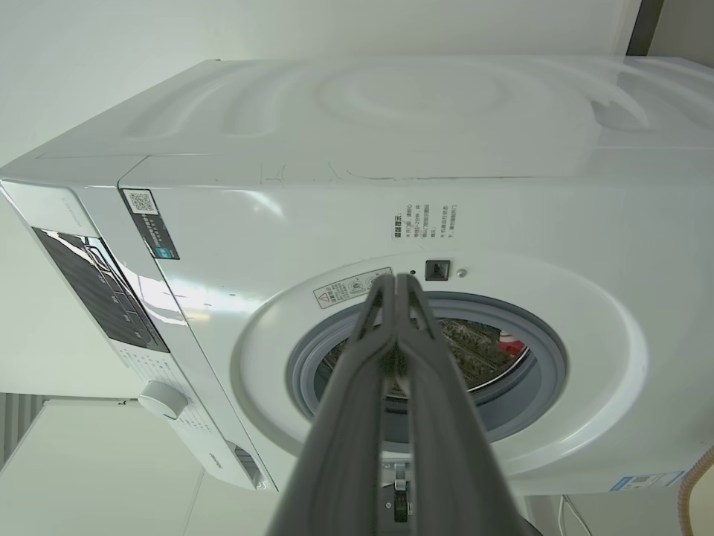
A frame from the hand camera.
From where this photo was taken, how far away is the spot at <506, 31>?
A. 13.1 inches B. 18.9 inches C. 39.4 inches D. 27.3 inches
D.
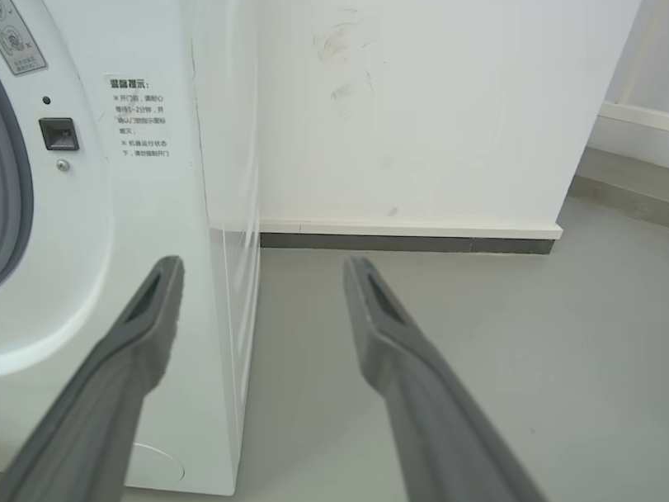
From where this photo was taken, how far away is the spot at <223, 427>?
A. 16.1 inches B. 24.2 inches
A.
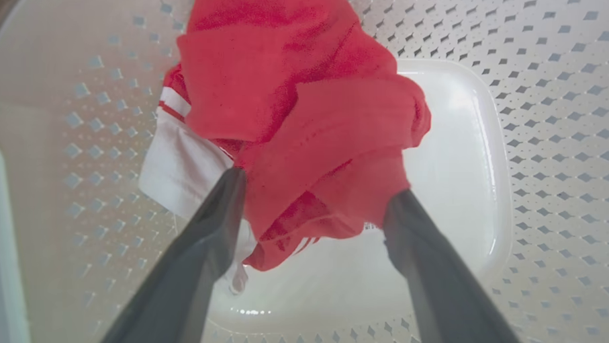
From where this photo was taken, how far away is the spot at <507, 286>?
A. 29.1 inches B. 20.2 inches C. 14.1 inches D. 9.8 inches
D.
